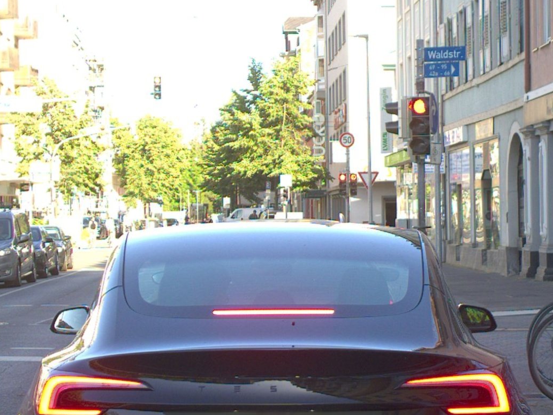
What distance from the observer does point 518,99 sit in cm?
4338

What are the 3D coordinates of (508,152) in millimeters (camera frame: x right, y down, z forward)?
(5807, -1362, 45917)

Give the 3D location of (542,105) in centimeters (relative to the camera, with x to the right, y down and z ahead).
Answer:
(576, -220, 3976)

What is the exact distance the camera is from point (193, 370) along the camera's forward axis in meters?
5.68

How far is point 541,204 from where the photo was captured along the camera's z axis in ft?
129

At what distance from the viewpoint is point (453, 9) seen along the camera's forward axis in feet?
185

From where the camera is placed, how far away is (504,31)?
149 ft

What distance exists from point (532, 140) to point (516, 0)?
11.0 ft

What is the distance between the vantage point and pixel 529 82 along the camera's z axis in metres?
41.9

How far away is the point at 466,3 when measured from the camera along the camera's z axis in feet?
174

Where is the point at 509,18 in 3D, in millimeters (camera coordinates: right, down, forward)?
(5721, -4604, 45094)

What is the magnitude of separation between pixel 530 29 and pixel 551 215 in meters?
5.19

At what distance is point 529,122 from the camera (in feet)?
137

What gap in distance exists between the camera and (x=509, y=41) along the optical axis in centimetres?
4507
